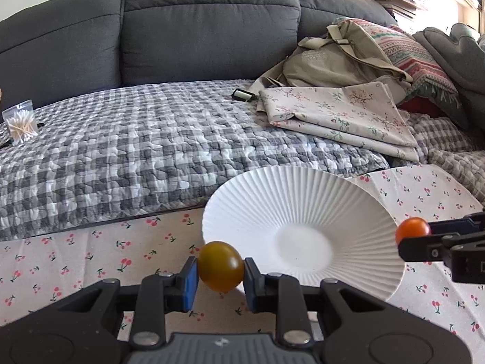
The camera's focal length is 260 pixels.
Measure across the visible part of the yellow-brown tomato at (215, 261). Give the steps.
Actual size: about 3.1 cm
Opposite edges: (203, 246), (236, 286)
Size in the image = sqrt((236 - 203)^2 + (286 - 246)^2) = 52 px
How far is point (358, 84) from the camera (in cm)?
52.4
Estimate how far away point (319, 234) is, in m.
0.282
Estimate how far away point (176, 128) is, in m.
0.374
